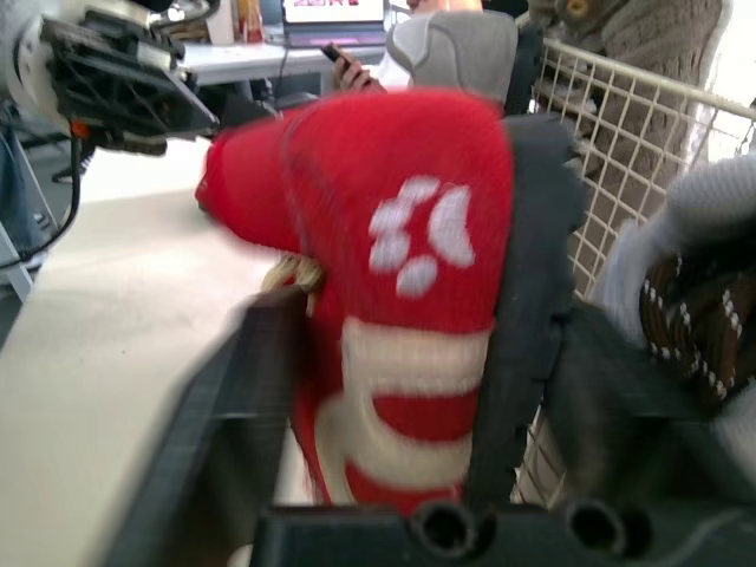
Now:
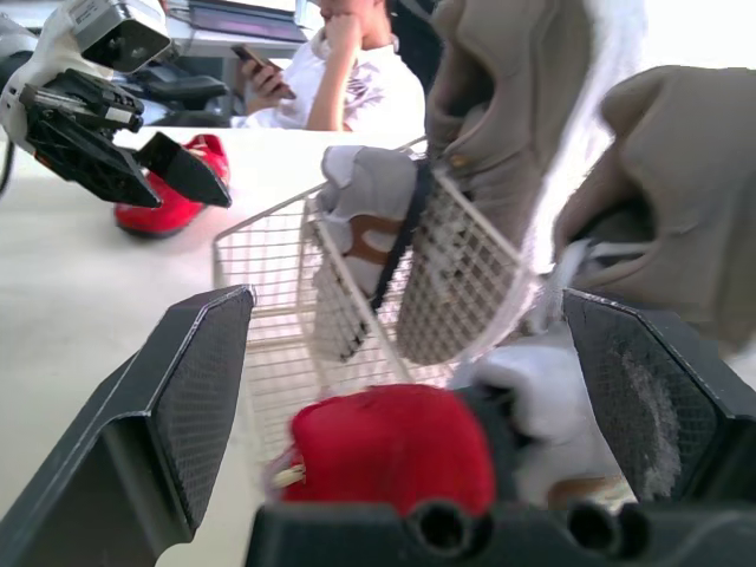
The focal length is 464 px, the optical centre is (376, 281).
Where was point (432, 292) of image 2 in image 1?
hidden
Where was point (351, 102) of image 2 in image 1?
hidden
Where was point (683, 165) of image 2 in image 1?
out of view
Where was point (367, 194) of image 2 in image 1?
[451, 67]
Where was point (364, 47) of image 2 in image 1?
hidden
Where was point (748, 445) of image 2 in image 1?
on the gripper
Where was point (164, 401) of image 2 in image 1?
on the gripper
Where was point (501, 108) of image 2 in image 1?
out of view
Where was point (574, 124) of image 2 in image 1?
out of view
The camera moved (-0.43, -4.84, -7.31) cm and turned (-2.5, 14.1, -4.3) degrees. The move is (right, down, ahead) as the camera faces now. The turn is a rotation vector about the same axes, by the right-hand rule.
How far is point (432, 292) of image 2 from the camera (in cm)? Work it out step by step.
In image 1: hidden, so can't triangulate
Depth by eye ≈ 31.1 cm
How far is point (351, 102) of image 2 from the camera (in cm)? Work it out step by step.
In image 1: hidden, so can't triangulate
Depth by eye ≈ 96.7 cm
